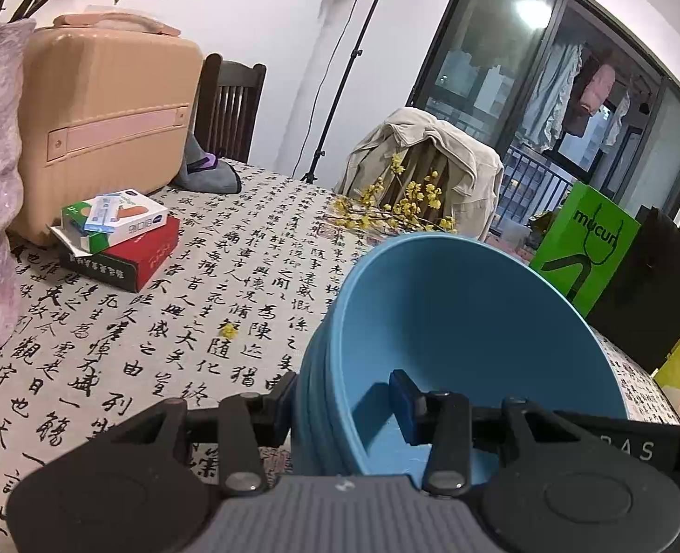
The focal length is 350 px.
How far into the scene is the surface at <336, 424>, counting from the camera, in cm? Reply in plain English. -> From where the picture was taken, the surface at <336, 424> is about 8.1 centimeters away.
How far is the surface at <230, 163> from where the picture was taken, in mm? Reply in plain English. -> The surface at <230, 163> sits 724 millimeters from the camera.
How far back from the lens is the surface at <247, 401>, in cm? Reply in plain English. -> The surface at <247, 401> sits 10.0 centimeters from the camera.
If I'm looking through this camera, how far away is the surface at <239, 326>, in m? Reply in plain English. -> Measured from the camera, the surface at <239, 326> is 0.320 meters away.
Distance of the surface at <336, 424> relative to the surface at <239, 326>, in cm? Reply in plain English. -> The surface at <336, 424> lies at a distance from the surface at <239, 326> of about 25.7 centimeters.
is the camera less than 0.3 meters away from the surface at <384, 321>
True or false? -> True
